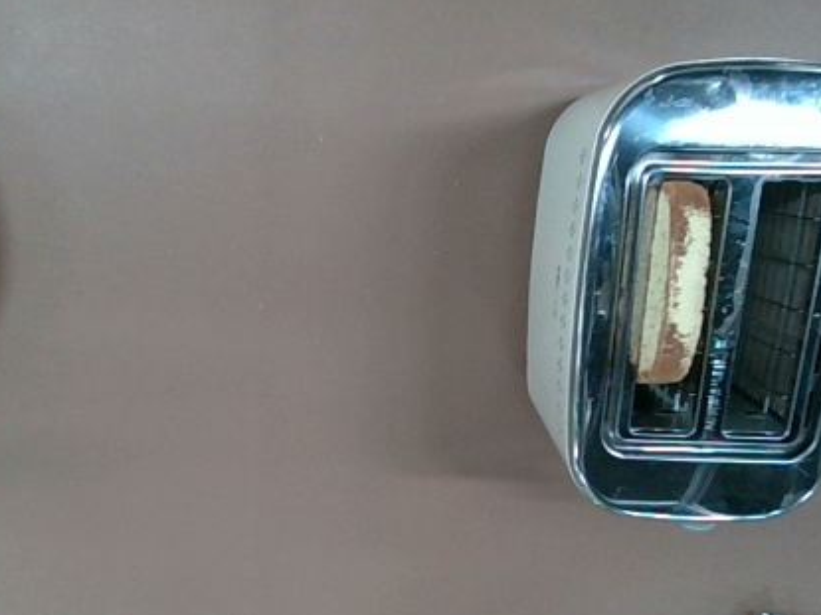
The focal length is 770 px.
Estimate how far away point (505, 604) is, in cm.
67.0
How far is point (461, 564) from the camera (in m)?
0.661
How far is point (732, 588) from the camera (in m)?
0.655
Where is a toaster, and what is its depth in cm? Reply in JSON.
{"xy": [717, 192], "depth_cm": 40.4}
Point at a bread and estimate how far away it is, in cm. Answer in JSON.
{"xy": [673, 267], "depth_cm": 37.0}
